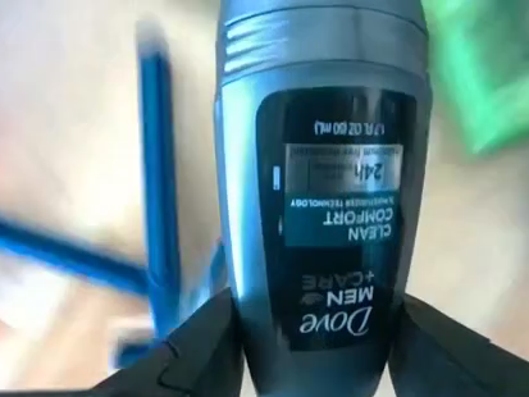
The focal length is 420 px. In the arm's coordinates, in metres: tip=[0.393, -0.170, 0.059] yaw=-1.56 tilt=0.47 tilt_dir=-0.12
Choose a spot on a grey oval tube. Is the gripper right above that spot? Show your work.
Grey oval tube: at (319, 192)
Spot straight below the gripper: (313, 306)
Error right in the image: about -0.005 m
Error up in the image: about 0.021 m
Image right, in the arm's axes = (cos(yaw), sin(yaw)) = (cos(-1.56), sin(-1.56)) = (0.011, -1.000)
Image up, in the arm's axes = (-sin(yaw), cos(yaw)) = (1.000, 0.011)
Move = error right * image right + error up * image up = -0.005 * (0.011, -1.000) + 0.021 * (1.000, 0.011) = (0.021, 0.005) m
Target = tip + move = (0.393, -0.170) + (0.021, 0.005) = (0.414, -0.165) m
Length of the move = sqrt(0.021^2 + 0.005^2) = 0.022 m
Lined up (within 0.02 m)? 0.022 >= 0.02, so no
